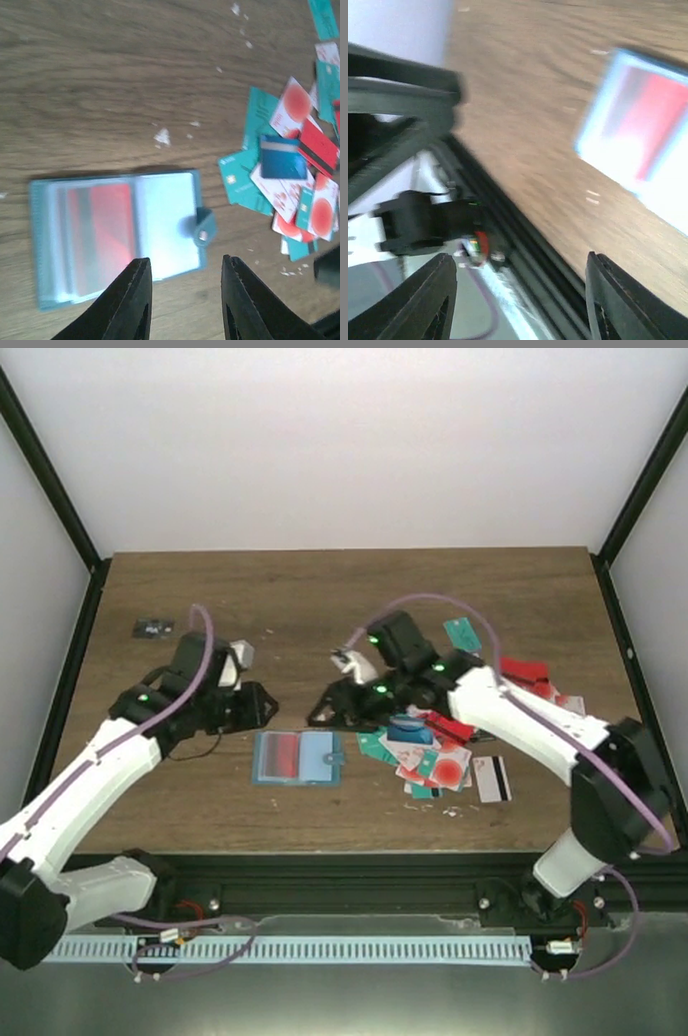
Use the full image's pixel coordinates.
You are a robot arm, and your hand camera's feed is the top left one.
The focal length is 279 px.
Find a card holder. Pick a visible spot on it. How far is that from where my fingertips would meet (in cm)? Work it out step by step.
Where the fingertips would meet: pixel (187, 273), depth ≈ 9.5 cm
Card holder: pixel (119, 241), depth ≈ 24.1 cm
Forward = object depth - fingertip depth = 24.1 - 9.5 = 14.6 cm
Right of the fingertips ≈ -5.8 cm
Down from the fingertips ≈ 2.5 cm
Total distance = √(forward² + right² + down²) = √(14.6² + (-5.8)² + 2.5²) = 15.9 cm
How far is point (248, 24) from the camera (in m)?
0.348
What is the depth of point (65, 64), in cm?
24.1
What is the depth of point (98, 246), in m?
0.232
